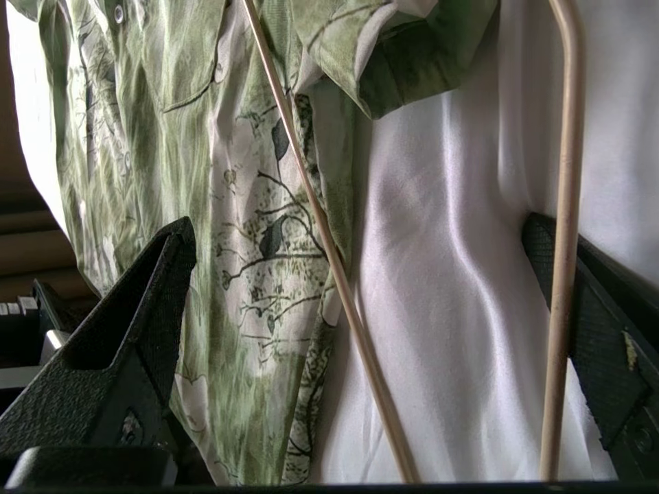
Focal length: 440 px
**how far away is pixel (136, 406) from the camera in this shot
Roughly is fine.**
Roughly 8 centimeters.

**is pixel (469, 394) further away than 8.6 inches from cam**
No.

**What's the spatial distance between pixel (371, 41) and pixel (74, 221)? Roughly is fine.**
Roughly 52 centimeters.

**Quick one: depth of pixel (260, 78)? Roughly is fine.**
Roughly 19 centimeters.

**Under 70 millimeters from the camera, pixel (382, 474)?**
No.

